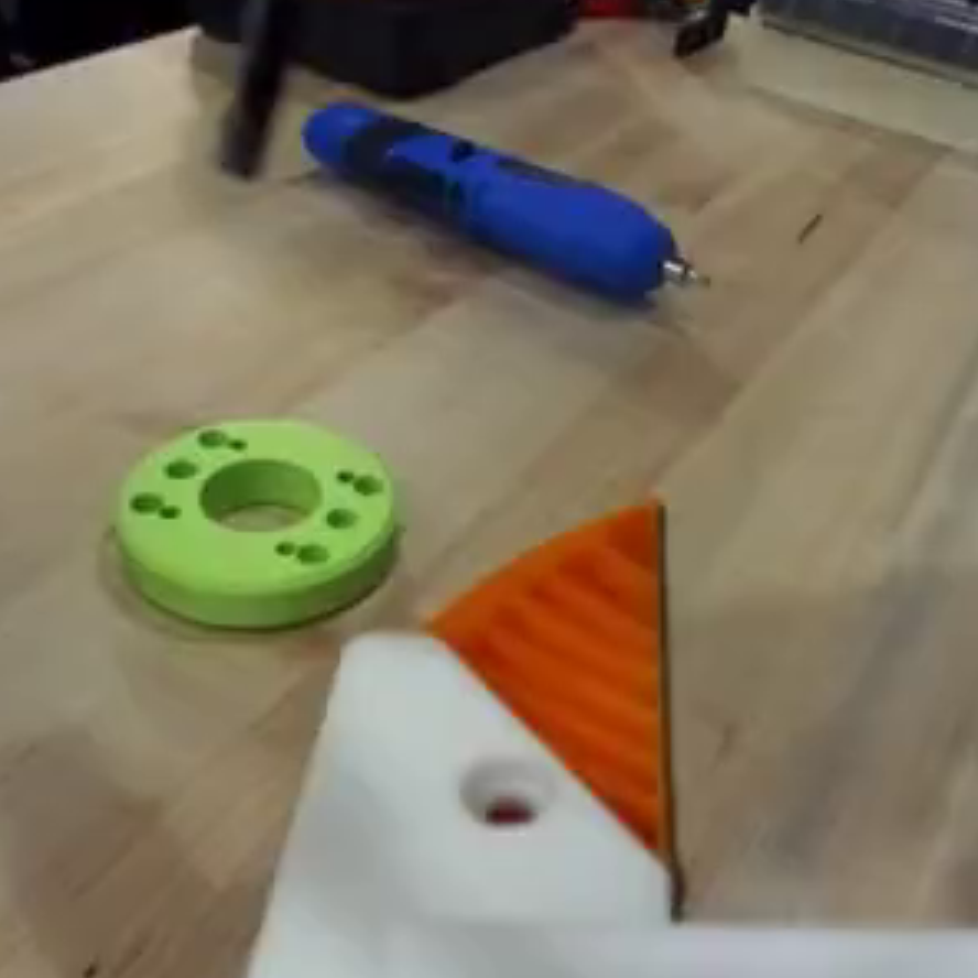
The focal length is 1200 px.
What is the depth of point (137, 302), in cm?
51.2
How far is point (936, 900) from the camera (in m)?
0.339
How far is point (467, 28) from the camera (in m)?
0.752
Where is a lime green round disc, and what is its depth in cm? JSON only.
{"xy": [256, 523], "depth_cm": 40.9}
